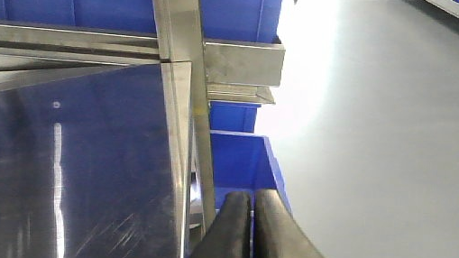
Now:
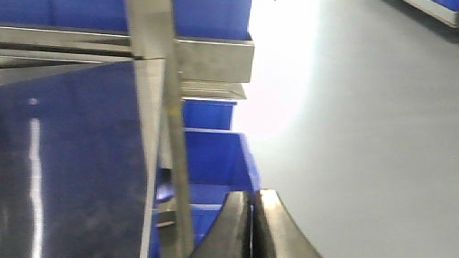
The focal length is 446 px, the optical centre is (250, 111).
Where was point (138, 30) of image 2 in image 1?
[165, 32]
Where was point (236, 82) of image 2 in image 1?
[264, 86]
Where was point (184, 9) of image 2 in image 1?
[211, 10]
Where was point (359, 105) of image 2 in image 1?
[382, 109]
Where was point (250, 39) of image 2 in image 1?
[279, 42]
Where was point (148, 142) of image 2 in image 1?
[177, 150]
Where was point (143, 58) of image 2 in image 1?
[171, 61]
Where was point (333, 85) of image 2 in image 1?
[354, 87]
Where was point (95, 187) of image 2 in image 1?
[124, 198]
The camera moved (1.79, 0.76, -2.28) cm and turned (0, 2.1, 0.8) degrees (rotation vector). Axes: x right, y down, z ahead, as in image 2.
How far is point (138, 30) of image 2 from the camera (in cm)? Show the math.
Same point in image 1: (165, 32)
Lens distortion: small
Corrected for the turn = (165, 32) rotated by (0, -2.1, -0.8) degrees = (147, 33)
Shift in x = 147 − 138 = 9 px, too small to triangulate
Depth ≈ 65.7 cm
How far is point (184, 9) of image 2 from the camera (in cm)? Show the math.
Same point in image 1: (211, 10)
Lens distortion: small
Corrected for the turn = (211, 10) rotated by (0, -2.1, -0.8) degrees = (193, 10)
Shift in x = 193 − 184 = 9 px, too small to triangulate
Depth ≈ 75.4 cm
